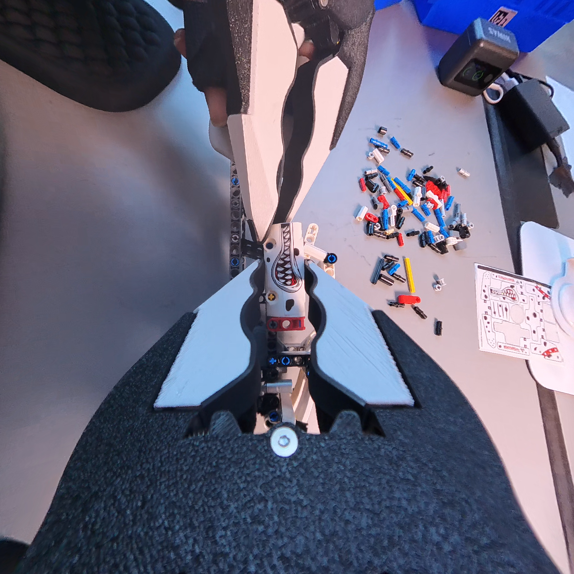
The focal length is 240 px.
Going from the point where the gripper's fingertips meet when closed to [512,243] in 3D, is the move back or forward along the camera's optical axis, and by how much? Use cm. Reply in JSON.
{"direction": "forward", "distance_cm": 17.6}

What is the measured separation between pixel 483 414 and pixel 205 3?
38.9 cm

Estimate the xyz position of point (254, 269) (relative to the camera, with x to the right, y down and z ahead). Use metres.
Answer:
(-0.017, -0.009, 0.125)

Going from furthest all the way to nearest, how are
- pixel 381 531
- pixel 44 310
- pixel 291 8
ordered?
pixel 44 310
pixel 291 8
pixel 381 531

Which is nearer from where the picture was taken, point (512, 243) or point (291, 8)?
point (291, 8)

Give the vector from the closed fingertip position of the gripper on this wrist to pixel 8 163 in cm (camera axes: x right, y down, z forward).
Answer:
(-21.5, -8.1, 3.4)

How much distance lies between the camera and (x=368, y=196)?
0.278m

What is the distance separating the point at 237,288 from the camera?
0.110 m

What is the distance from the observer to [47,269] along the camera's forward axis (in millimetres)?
179

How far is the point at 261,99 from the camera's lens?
0.107m

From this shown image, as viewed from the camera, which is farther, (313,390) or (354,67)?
(354,67)

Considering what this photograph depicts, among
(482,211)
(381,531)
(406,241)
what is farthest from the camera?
(482,211)

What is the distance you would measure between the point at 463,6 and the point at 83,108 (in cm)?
53.8

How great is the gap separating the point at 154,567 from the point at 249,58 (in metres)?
0.149

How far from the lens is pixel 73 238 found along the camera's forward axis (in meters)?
0.188

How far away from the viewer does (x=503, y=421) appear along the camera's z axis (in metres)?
0.262

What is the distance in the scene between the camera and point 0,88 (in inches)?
7.70

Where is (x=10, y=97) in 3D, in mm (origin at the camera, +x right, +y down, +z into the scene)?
(-226, -155, 197)

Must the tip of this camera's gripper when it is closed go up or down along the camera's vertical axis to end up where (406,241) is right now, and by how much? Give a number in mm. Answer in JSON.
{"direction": "up", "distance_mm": 39}

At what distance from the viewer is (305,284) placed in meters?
0.136

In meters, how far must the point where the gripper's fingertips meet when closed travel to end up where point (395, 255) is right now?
0.171

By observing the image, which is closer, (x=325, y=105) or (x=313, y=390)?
(x=313, y=390)

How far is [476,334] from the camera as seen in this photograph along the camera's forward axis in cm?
27.8

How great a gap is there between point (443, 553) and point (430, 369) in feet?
0.139

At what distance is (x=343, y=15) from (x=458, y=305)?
28.2 cm

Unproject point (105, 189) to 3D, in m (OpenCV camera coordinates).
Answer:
(-0.152, -0.081, 0.202)

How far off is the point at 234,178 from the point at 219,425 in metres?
0.159
